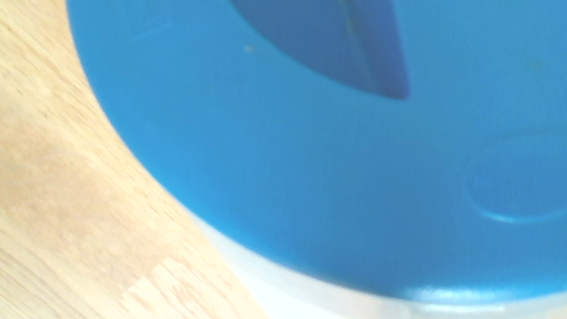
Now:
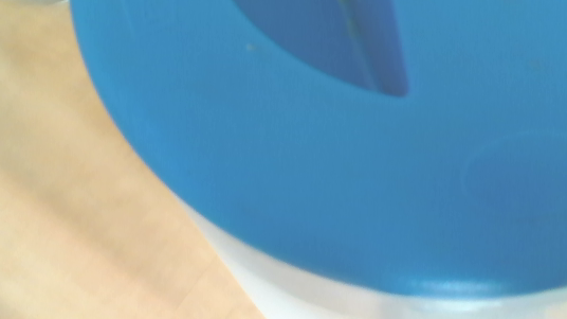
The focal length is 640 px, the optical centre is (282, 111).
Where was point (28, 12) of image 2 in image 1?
out of view
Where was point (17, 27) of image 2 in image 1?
out of view
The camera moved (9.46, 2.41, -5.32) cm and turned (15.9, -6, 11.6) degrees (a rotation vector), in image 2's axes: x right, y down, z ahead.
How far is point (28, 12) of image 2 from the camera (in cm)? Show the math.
Match in image 1: out of view, so can't triangulate
Estimated depth ≈ 38.7 cm
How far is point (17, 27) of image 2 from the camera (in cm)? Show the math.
Match in image 1: out of view, so can't triangulate
Estimated depth ≈ 38.6 cm
